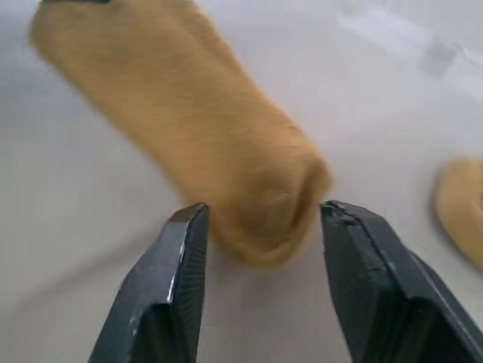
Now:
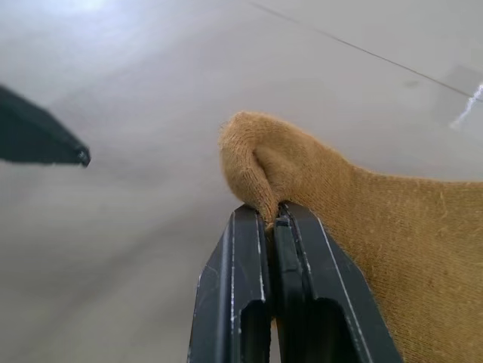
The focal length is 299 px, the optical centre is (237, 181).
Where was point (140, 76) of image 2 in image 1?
out of view
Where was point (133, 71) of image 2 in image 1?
out of view
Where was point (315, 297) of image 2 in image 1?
on the gripper
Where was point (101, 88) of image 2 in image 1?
out of view
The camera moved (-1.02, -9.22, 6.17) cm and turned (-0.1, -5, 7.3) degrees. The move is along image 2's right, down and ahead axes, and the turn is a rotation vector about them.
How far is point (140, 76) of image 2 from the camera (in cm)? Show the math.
In image 1: out of view, so can't triangulate
Depth by eye ~ 21.7 cm
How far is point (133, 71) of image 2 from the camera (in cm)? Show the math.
In image 1: out of view, so can't triangulate
Depth by eye ~ 22.1 cm
